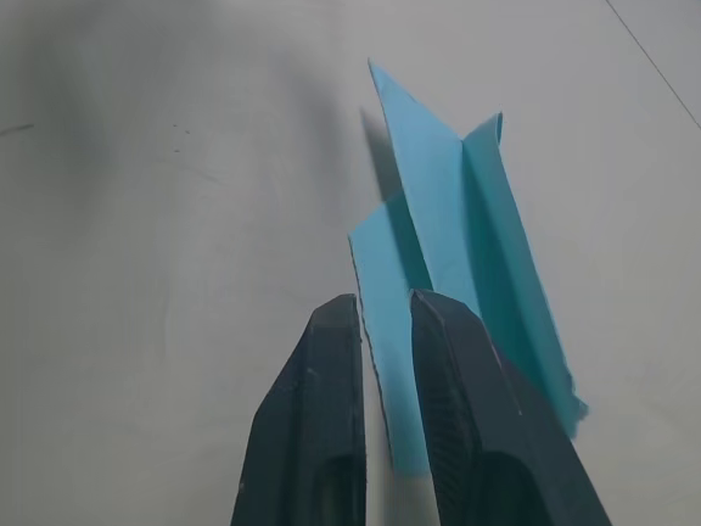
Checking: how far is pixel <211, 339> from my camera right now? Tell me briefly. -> About 11.5 cm from the camera.
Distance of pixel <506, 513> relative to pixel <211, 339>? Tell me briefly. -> Approximately 7.7 cm.
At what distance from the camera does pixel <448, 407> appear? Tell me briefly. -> Estimated at 6.9 cm.
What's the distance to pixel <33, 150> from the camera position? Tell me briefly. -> Somewhere near 12.6 cm.
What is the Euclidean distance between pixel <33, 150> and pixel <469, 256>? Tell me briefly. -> Best guess: 13.1 cm.
